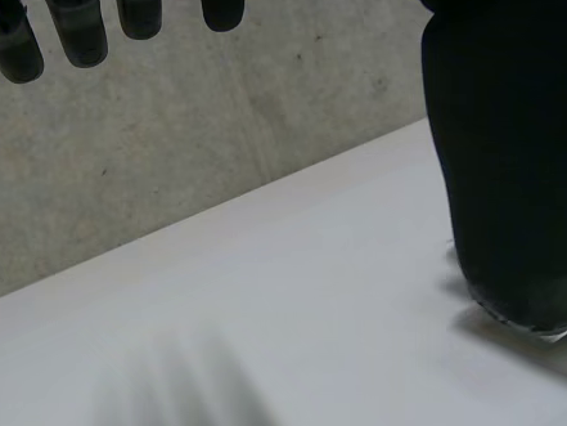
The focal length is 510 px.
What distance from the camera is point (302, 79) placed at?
28.50 inches

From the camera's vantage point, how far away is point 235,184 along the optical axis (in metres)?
0.71

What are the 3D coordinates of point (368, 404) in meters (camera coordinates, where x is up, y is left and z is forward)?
(-0.095, -0.042, 0.252)

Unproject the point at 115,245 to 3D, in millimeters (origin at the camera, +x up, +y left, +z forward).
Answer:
(-43, 227, 664)

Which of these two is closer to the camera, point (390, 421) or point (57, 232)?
point (390, 421)

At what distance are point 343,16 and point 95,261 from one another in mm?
484

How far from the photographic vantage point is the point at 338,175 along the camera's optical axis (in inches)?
25.89

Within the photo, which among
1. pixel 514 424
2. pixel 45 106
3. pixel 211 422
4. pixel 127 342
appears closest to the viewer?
pixel 514 424

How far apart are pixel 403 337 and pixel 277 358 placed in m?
0.08

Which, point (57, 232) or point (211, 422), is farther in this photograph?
point (57, 232)

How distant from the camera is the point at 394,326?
1.019ft

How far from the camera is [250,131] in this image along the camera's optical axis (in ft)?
2.33

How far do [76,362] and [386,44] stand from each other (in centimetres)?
61.4

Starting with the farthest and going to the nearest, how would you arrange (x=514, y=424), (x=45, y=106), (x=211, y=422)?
(x=45, y=106)
(x=211, y=422)
(x=514, y=424)

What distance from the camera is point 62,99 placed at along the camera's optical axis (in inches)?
24.01

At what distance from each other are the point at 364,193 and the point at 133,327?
11.10 inches

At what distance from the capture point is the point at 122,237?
0.67 meters

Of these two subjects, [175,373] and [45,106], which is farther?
[45,106]

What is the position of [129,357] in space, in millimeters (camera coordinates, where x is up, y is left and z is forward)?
(-107, 115, 364)

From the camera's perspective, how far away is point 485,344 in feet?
0.89

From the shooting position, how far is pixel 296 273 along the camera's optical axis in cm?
41.8

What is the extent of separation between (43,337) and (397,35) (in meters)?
0.63

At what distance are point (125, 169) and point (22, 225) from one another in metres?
0.15
